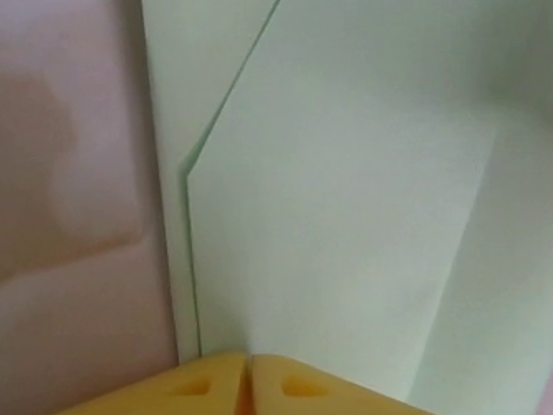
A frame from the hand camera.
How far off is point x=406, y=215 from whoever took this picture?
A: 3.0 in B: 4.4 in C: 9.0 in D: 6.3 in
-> B: 4.4 in
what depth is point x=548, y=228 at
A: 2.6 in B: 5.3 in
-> B: 5.3 in
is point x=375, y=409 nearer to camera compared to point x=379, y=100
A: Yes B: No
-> A: Yes
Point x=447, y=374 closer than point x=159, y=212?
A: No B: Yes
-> A: No
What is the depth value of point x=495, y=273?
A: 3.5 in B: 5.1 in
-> B: 5.1 in
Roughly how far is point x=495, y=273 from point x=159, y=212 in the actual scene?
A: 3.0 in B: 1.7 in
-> A: 3.0 in
